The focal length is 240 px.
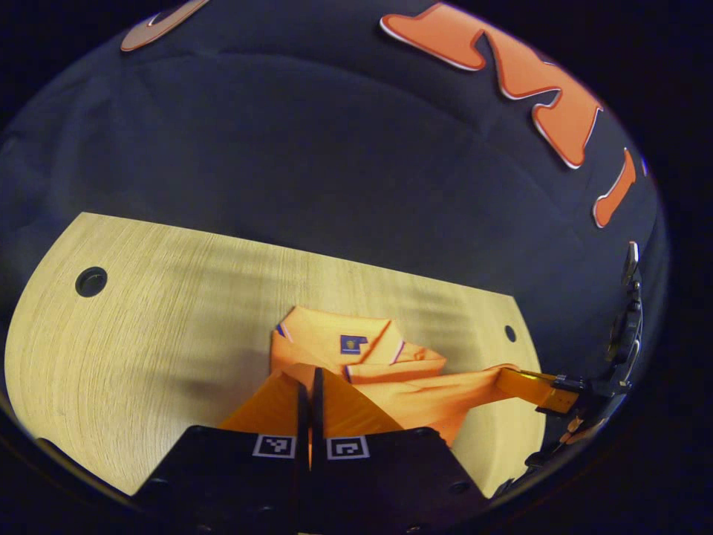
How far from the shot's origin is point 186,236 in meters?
0.311

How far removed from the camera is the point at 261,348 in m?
0.253

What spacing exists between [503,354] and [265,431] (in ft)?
1.803

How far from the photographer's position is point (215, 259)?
31.2cm

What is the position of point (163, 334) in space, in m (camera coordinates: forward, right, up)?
(0.202, -0.225, -0.092)

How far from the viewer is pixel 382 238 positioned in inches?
14.82

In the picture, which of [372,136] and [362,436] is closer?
[362,436]

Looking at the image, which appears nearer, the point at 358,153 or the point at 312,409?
the point at 312,409

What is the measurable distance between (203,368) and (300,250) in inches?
10.26

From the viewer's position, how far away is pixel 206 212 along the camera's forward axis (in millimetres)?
292

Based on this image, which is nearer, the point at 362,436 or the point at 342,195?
the point at 362,436

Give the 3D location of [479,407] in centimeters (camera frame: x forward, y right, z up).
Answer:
(31.0, 23.4, -27.2)

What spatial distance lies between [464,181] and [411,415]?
0.347 metres

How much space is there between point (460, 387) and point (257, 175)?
412 millimetres

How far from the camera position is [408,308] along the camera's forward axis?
1.334 ft

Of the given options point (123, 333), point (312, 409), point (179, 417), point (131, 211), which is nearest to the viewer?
point (312, 409)

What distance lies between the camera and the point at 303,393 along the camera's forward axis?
0.334 feet

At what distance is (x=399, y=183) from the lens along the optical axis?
11.58 inches

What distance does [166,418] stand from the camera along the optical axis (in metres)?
0.137

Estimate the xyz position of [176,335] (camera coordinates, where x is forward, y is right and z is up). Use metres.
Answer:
(0.211, -0.209, -0.093)

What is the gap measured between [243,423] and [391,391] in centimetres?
21.6

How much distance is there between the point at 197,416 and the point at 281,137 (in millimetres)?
358

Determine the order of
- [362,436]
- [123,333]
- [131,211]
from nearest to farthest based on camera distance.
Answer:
[362,436], [123,333], [131,211]
